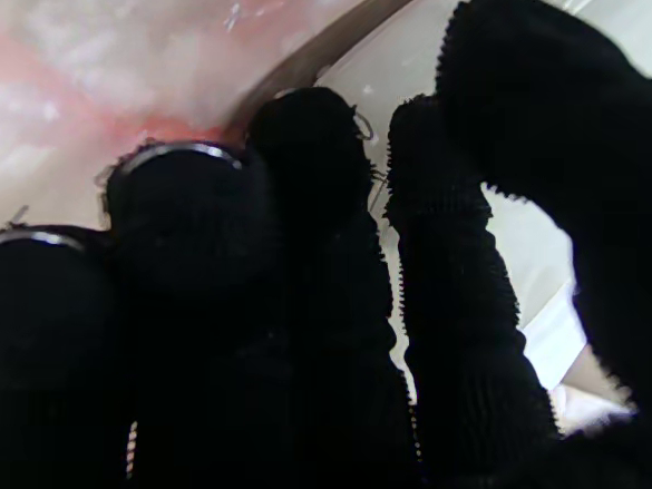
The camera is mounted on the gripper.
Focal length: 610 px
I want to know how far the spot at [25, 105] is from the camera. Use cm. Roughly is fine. 16
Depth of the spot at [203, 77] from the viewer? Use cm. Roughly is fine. 21
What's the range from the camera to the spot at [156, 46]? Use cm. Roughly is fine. 18
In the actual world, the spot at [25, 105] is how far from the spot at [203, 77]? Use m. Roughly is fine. 0.06
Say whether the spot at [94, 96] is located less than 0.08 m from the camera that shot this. nope
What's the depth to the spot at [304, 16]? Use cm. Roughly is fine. 22
